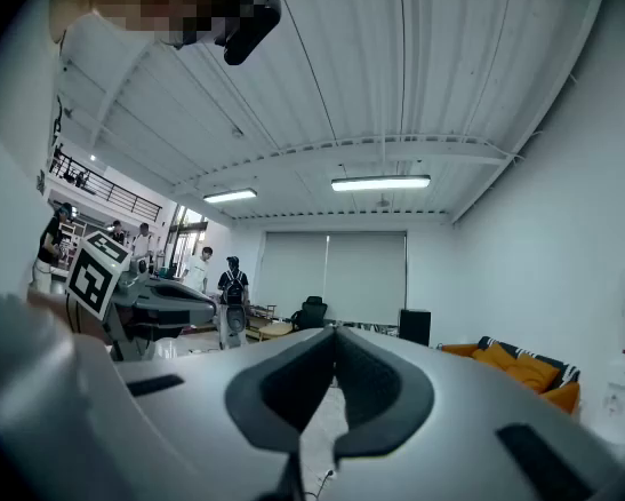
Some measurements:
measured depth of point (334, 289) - 383.9 cm.
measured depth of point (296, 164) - 210.4 cm.
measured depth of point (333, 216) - 400.2 cm.
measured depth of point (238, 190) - 269.9 cm.
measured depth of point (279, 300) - 424.7 cm.
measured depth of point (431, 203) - 278.0 cm.
